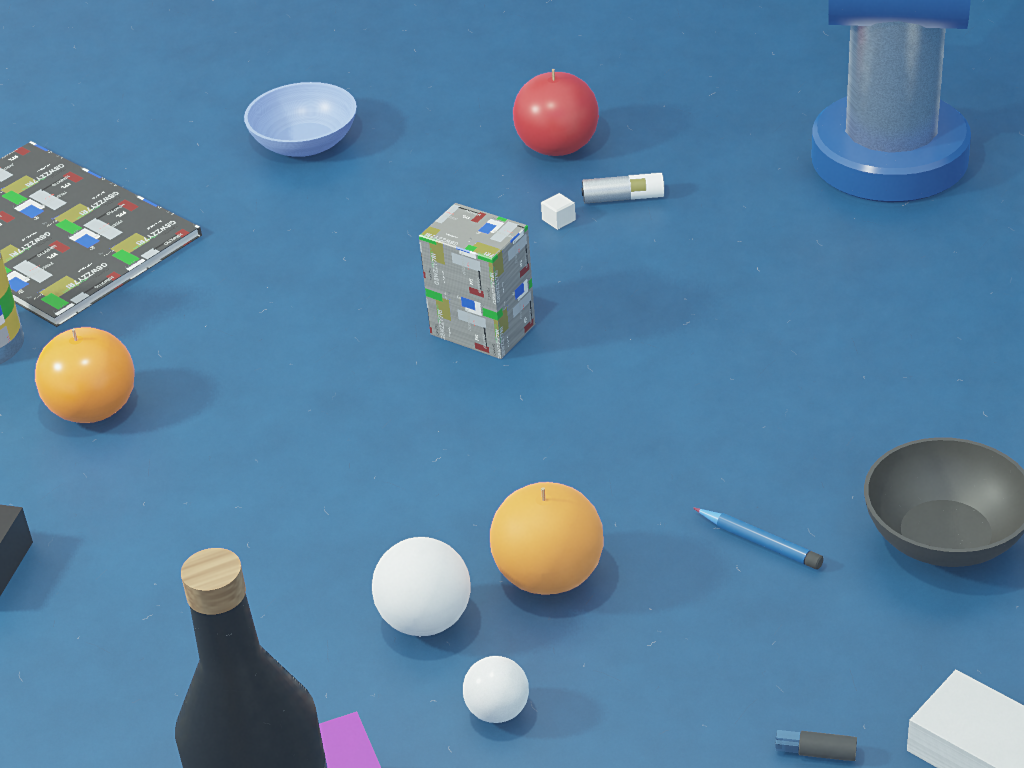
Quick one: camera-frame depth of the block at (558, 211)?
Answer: 1.71m from the camera.
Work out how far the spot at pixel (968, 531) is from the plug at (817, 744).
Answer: I'd say 0.23m.
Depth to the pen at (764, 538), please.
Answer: The camera is 1.40m from the pen at (764, 538).
